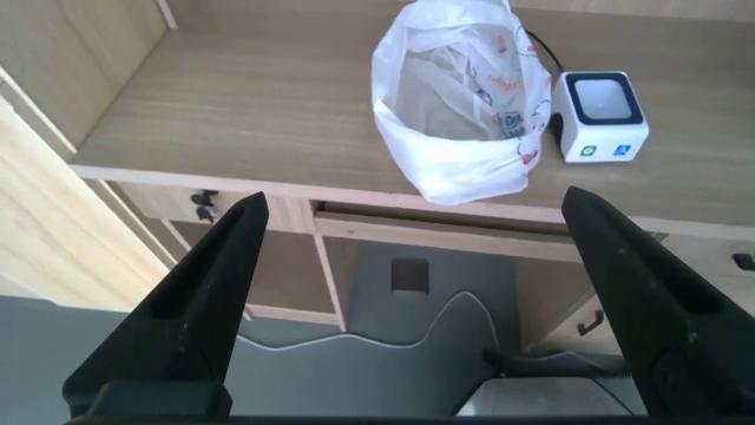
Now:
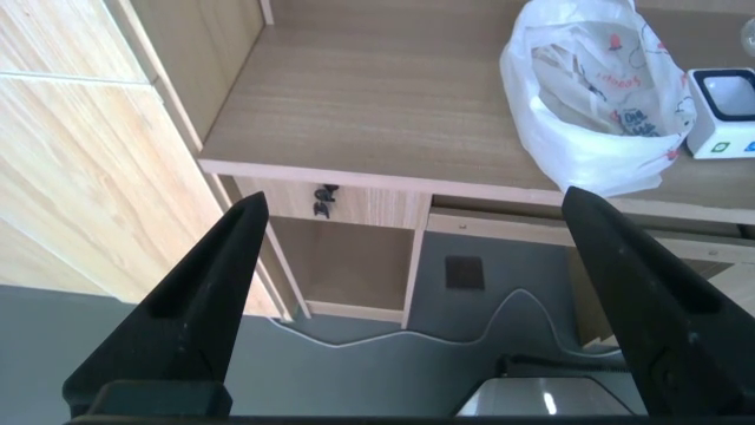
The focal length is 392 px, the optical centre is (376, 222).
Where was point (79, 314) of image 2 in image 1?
[19, 317]
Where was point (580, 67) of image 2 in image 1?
[473, 70]
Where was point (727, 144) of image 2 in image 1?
[594, 148]
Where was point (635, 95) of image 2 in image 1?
[517, 97]
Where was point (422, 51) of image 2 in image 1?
[320, 54]
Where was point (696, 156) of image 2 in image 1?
[567, 159]
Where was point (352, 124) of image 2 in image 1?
[230, 128]
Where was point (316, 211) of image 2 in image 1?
[201, 216]
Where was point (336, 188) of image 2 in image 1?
[216, 193]
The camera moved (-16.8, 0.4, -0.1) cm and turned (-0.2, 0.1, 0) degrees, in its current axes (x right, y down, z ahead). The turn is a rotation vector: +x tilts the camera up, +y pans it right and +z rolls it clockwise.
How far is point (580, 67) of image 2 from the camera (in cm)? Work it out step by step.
In image 1: (473, 70)
Lens distortion: small
Without the rotation = (473, 70) rotated by (0.2, -0.1, 0) degrees = (472, 68)
Disparity in x = 472 - 580 = -108 px
Pixels from centre = 472 - 376 = 96 px
Depth = (focal length · move right - pixels from centre · move ahead) / disparity = (392 · (-16.8) - 96 · (-0.1)) / (-108) = (-6585.6 - (-9.6)) / (-108) = -6576 / (-108) = 60.9 cm
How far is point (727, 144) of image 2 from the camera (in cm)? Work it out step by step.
In image 1: (594, 148)
Lens distortion: small
Without the rotation = (594, 148) rotated by (0.2, -0.1, 0) degrees = (593, 147)
Disparity in x = 593 - 727 = -134 px
Pixels from centre = 593 - 376 = 217 px
Depth = (focal length · move right - pixels from centre · move ahead) / disparity = (392 · (-16.8) - 217 · (-0.1)) / (-134) = (-6585.6 - (-21.7)) / (-134) = -6563.9 / (-134) = 49.0 cm
